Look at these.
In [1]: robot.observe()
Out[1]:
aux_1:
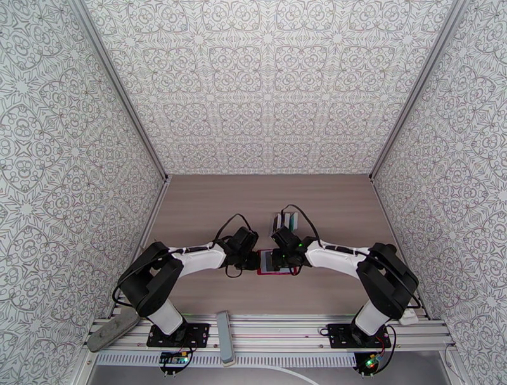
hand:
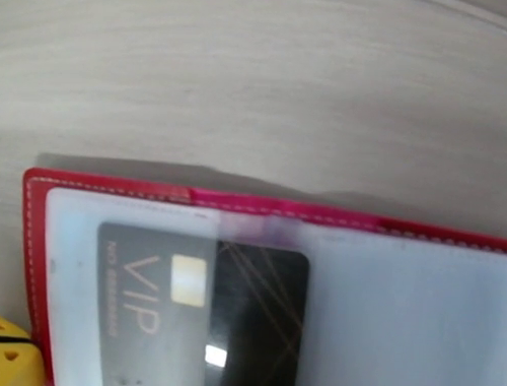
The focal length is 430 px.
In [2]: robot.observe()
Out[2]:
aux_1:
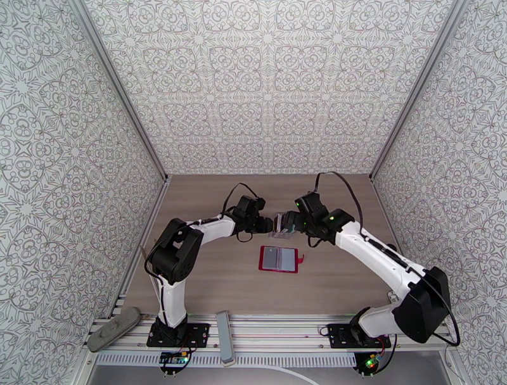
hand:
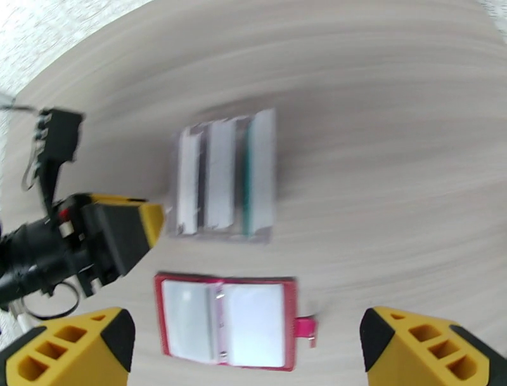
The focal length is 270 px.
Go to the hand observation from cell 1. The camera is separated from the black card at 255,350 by 9.1 centimetres.
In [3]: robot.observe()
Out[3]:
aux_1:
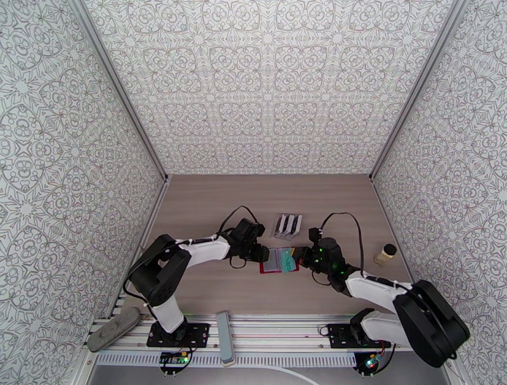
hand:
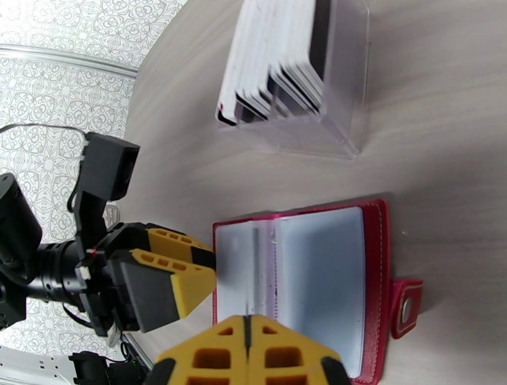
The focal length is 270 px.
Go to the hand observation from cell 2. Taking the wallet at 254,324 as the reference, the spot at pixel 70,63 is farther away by 12.8 centimetres.
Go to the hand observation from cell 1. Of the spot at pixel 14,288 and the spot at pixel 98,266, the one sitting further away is the spot at pixel 14,288.
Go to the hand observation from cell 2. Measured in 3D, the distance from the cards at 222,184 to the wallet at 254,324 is 15.0 centimetres.
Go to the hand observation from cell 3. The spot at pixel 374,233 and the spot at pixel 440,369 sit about 8.3 centimetres from each other.
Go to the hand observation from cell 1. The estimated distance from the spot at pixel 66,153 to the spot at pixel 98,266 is 3.6 centimetres.
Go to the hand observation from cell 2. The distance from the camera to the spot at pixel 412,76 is 23.8 centimetres.
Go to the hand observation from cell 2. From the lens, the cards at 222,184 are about 20.5 centimetres away.
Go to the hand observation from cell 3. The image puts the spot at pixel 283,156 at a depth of 18.1 centimetres.
